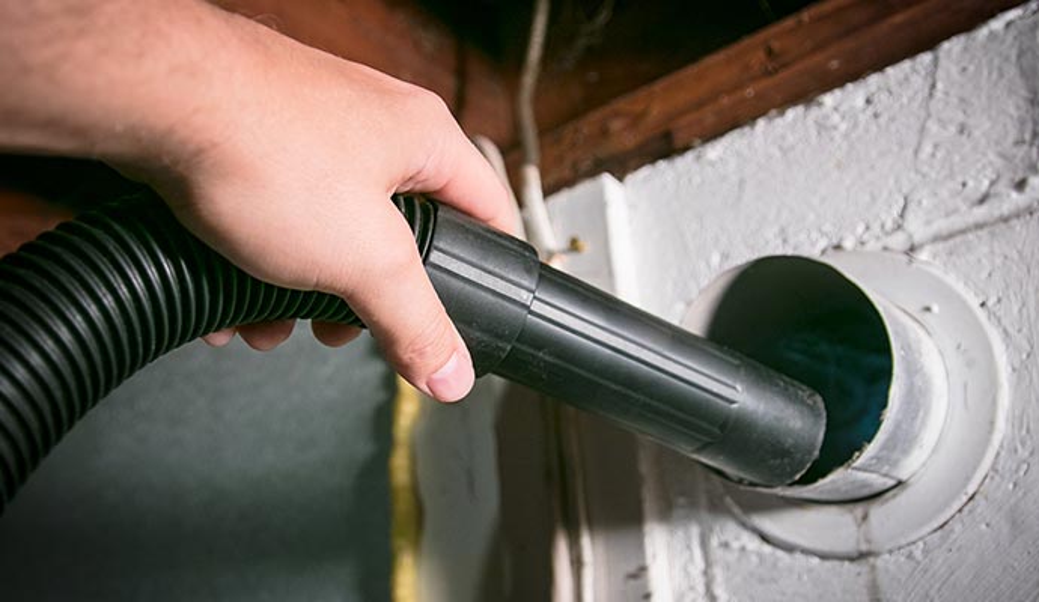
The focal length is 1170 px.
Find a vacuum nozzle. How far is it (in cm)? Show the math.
Location: (619, 357)
Edge pixels: (423, 258), (815, 456)
Size in pixels = sqrt((815 - 423)**2 + (456 - 258)**2) = 439 px
Physical size ~ 16.0 cm
Distance = focal length * physical size / size in pixels = 1170 * 16.0 / 439 = 42.6 cm
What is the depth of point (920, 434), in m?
0.455
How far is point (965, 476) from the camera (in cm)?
45.7
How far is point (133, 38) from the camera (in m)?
0.318
